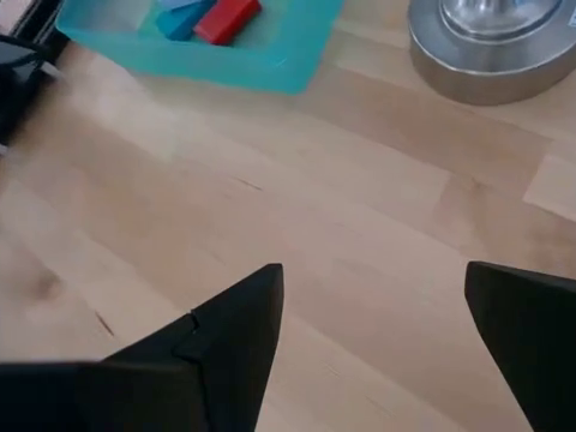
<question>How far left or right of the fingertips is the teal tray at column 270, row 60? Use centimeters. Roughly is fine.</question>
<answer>Left: 6 cm</answer>
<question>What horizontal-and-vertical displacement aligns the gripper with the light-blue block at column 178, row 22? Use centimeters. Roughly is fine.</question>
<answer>Left: 17 cm, up: 10 cm</answer>
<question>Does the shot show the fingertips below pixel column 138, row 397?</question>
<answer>No</answer>
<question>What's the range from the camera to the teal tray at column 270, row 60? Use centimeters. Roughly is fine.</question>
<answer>29 cm</answer>
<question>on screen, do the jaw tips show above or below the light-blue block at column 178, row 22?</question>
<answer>Below</answer>
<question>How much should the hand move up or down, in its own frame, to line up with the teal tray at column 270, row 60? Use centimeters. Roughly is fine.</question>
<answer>Up: 6 cm</answer>
